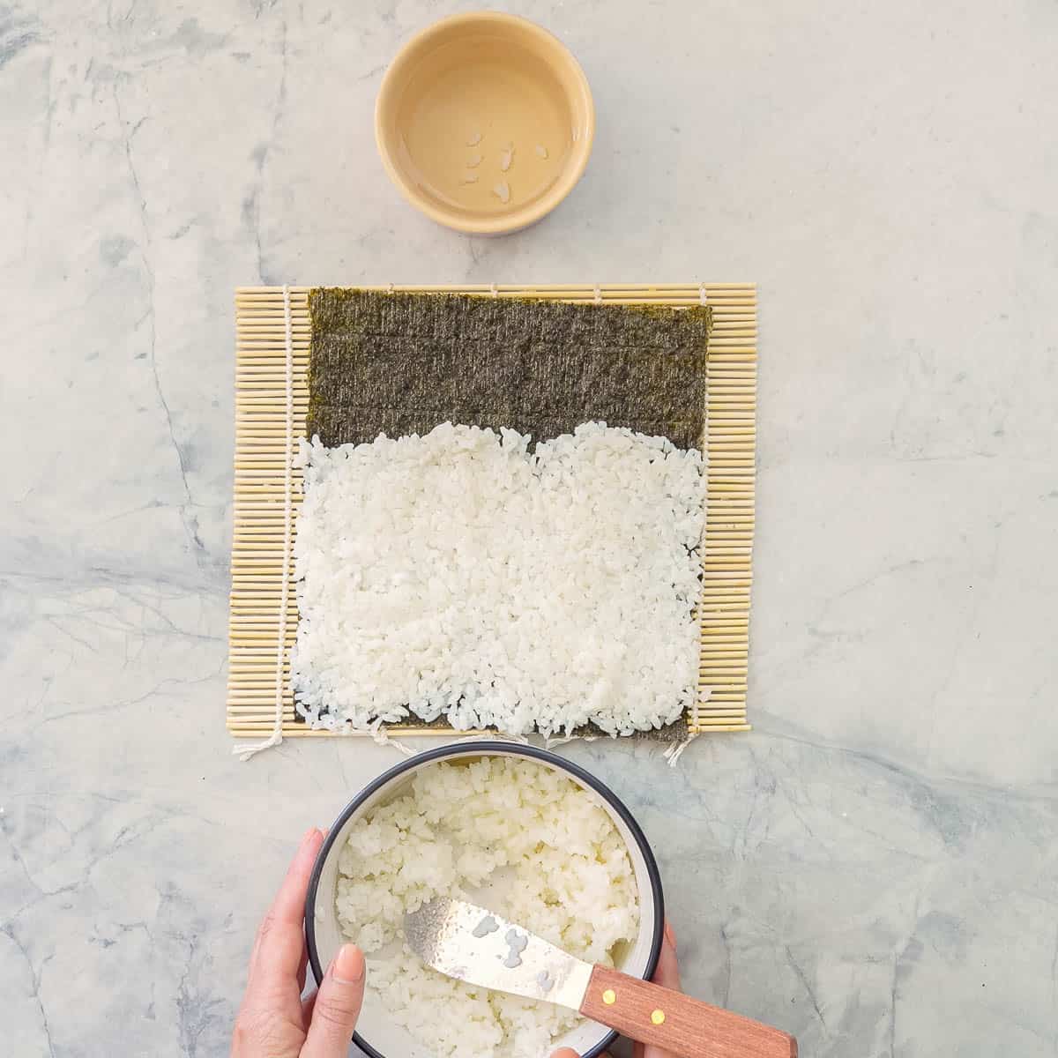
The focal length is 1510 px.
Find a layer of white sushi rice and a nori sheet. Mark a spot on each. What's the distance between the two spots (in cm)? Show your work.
Layer of white sushi rice: at (501, 578), depth ≈ 69.8 cm
Nori sheet: at (502, 370), depth ≈ 70.6 cm
Offset in the image plane ≈ 9.7 cm
Depth offset = 70.6 - 69.8 = 0.8 cm
Total distance = √(offset in the image plane² + depth offset²) = √(9.7² + 0.8²) = 9.7 cm
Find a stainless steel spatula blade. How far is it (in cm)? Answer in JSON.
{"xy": [493, 953], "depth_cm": 64.6}
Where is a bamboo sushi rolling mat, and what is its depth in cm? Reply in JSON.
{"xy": [282, 495], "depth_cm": 71.1}
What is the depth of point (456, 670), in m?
0.69
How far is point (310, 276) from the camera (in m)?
0.72
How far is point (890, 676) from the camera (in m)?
0.72
